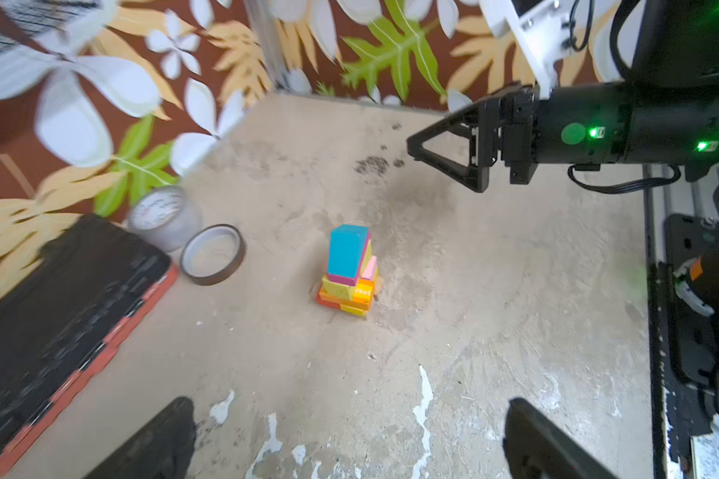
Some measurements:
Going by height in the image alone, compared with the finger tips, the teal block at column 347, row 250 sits higher.
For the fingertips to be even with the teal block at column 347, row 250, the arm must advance 22.3 cm.
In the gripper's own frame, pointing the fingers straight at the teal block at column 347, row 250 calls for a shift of 0.1 cm right and 6.7 cm down.
